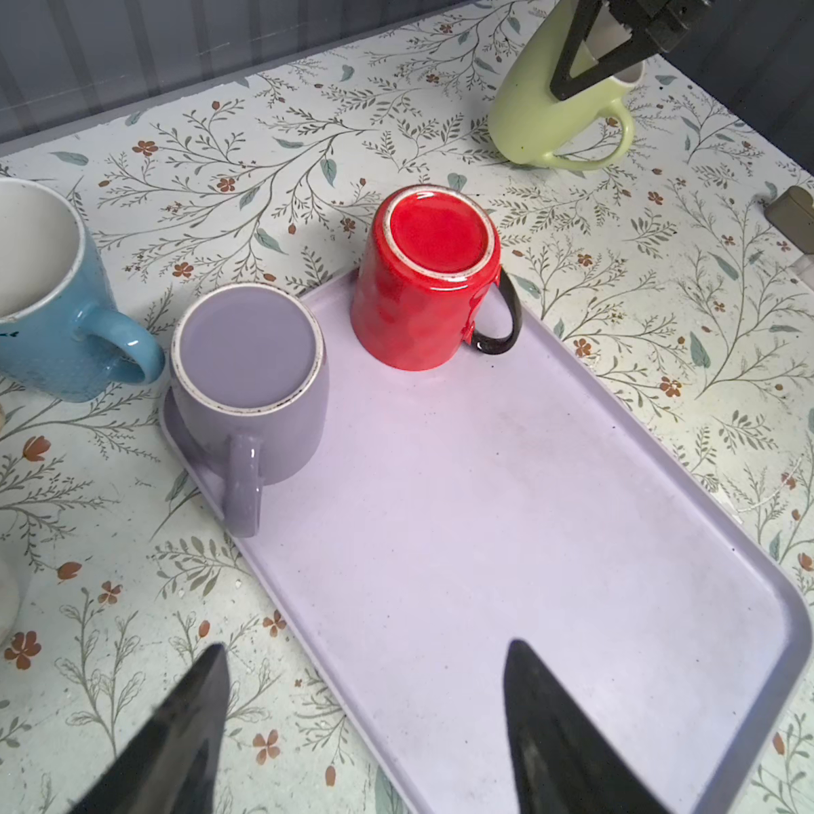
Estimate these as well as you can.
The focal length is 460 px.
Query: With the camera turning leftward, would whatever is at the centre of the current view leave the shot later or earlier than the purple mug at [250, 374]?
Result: Earlier.
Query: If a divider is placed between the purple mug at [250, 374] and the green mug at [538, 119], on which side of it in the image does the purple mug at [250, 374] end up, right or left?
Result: Left.
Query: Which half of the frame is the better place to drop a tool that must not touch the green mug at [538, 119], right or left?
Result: Left.
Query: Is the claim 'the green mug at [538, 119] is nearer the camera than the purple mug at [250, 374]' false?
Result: Yes.
